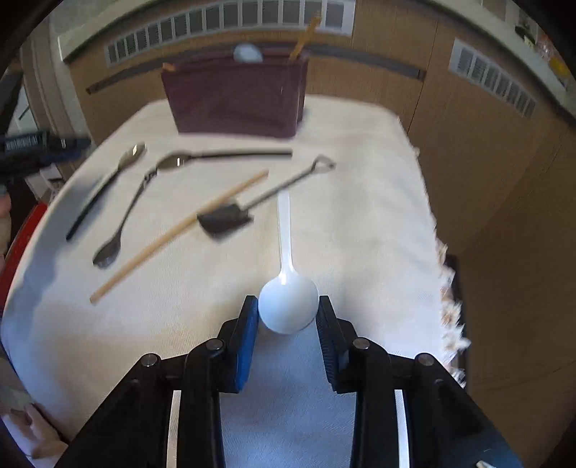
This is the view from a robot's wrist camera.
- If I'm looking through this camera, how far away is pixel (x=278, y=412)? Roughly is fine.
- 0.11 m.
- Is pixel (x=303, y=196) nearer to the camera than pixel (x=448, y=159), or the other way round?
- Pixel (x=303, y=196).
- Which one's further back, pixel (x=254, y=122) or pixel (x=256, y=247)?
- Pixel (x=254, y=122).
- Please report the distance between the lens and pixel (x=322, y=304). Roughly is fine.
- 0.11 m.
- How far away from the viewer does pixel (x=188, y=278) sit? Roughly is fine.
- 0.16 m.
- For the log: distance between pixel (x=254, y=122) and pixel (x=322, y=304)? Roughly is fine.
- 0.23 m.
- Give an estimate of the distance between pixel (x=256, y=247) and pixel (x=448, y=159). Roughly is fine.
- 0.51 m.
